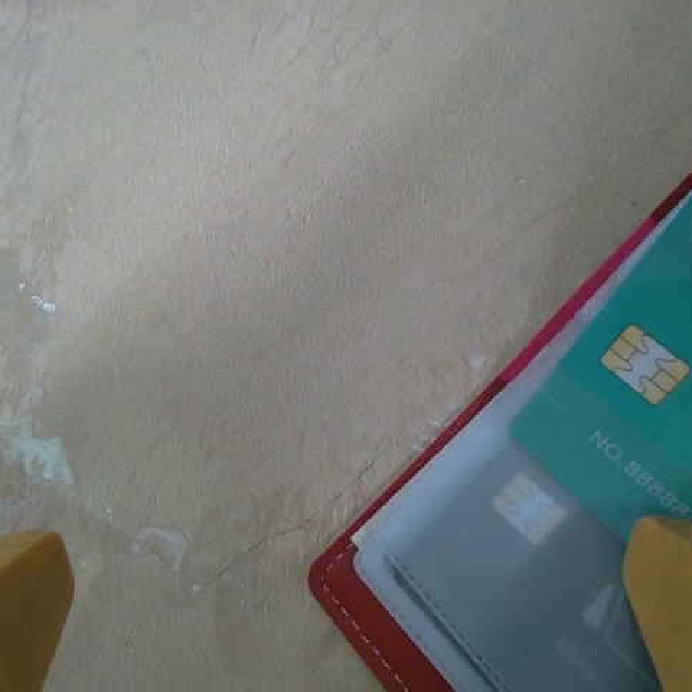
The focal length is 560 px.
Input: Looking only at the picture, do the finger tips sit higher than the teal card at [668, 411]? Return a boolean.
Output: false
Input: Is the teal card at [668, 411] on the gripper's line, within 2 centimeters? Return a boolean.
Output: false
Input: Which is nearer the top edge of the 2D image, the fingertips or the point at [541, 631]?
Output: the fingertips
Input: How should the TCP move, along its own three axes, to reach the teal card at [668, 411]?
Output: 5.3 centimeters to the right, 2.2 centimeters up, 0.7 centimeters forward
